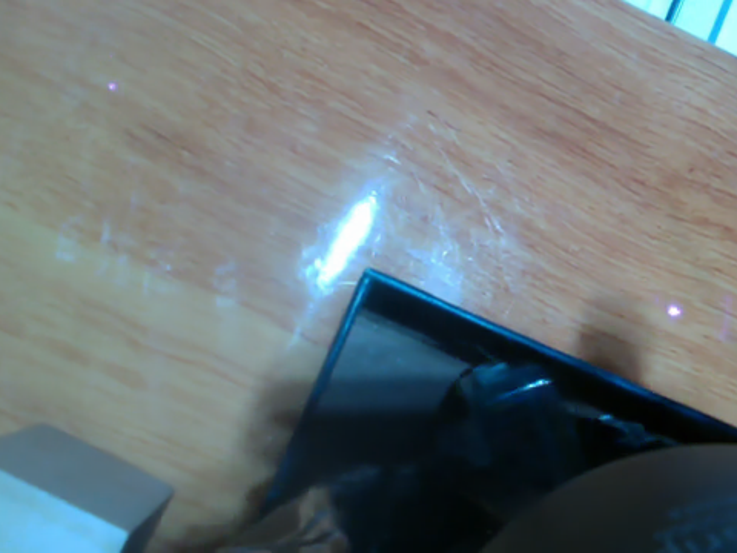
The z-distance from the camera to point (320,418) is 244 mm.
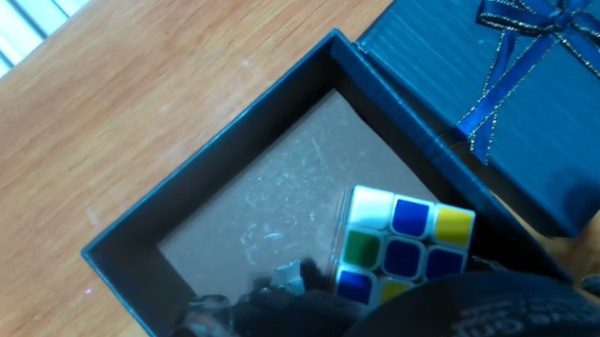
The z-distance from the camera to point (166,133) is 258 mm.
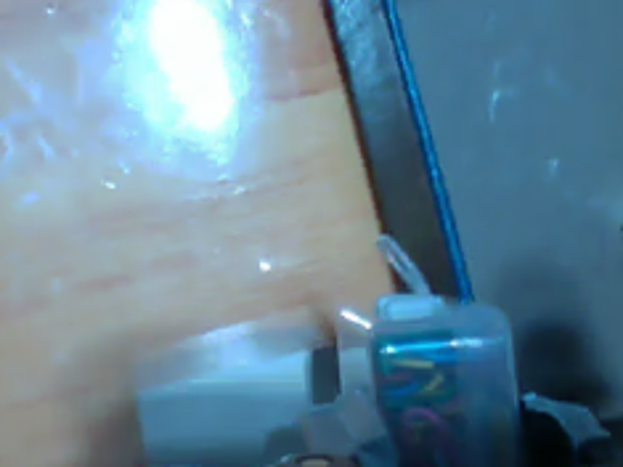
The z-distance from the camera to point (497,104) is 346 mm.
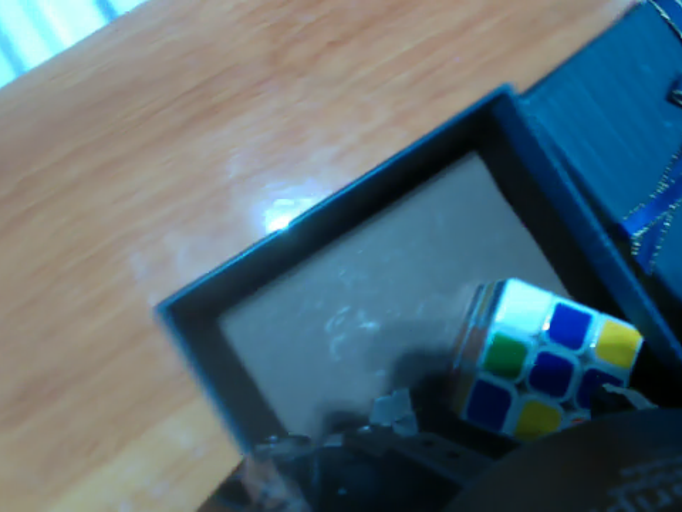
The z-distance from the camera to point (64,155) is 301 mm.
